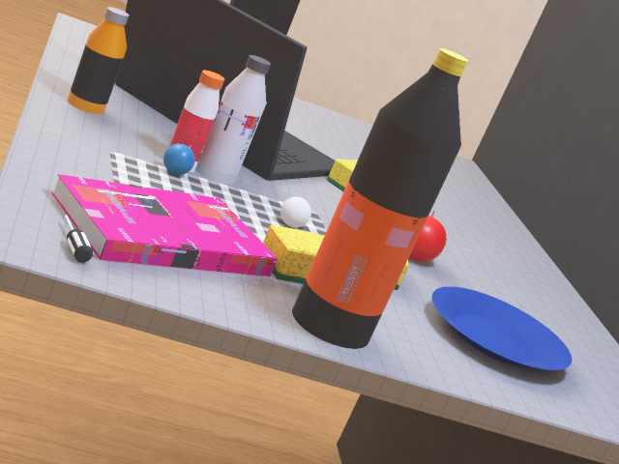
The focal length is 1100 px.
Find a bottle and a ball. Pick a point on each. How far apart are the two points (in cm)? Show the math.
Bottle: pixel (100, 64), depth ≈ 145.6 cm
Ball: pixel (295, 212), depth ≈ 136.1 cm
Offset across the image ≈ 32.8 cm
Depth offset = 145.6 − 136.1 = 9.5 cm
Distance = √(offset across the image² + depth offset²) = √(32.8² + 9.5²) = 34.1 cm
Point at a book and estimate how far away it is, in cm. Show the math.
Pixel: (162, 227)
Edges: (67, 215), (263, 244)
Apparent size = √((263 − 67)² + (244 − 215)²) = 198 px
Physical size ≈ 21.8 cm
Depth = focal length × physical size / apparent size = 1100 × 21.8 / 198 = 121.1 cm
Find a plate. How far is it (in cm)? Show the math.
Pixel: (501, 330)
Edges: (433, 296), (569, 365)
Apparent size = √((569 − 433)² + (365 − 296)²) = 153 px
Physical size ≈ 17.6 cm
Depth = focal length × physical size / apparent size = 1100 × 17.6 / 153 = 126.5 cm
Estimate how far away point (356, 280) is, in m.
1.09
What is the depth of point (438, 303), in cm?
129.5
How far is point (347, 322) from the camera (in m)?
1.11
